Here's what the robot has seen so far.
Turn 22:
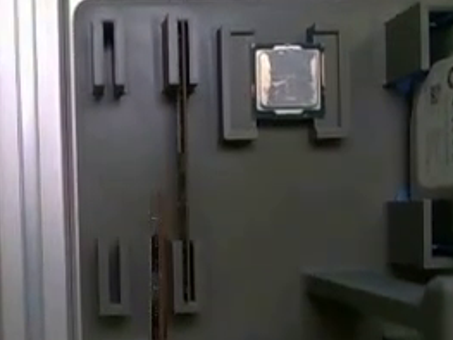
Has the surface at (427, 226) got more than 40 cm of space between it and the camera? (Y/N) N
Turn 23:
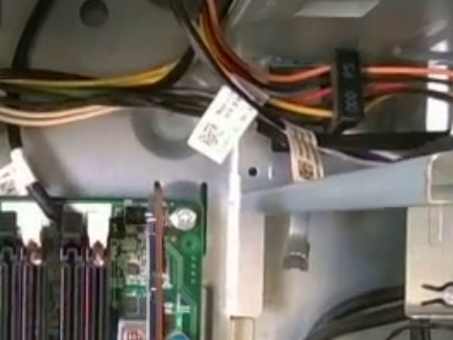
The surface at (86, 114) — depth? 23.4 cm
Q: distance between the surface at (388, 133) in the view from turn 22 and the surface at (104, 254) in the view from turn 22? 15.8 cm
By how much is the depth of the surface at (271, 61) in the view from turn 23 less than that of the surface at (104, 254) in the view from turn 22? 9.3 cm
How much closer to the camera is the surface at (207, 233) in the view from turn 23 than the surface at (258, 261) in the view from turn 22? 11.1 cm
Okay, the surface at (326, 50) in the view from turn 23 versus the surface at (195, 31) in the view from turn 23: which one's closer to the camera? the surface at (195, 31) in the view from turn 23
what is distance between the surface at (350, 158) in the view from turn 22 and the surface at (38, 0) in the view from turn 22 17.8 cm
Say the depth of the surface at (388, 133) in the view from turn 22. 37.1 cm
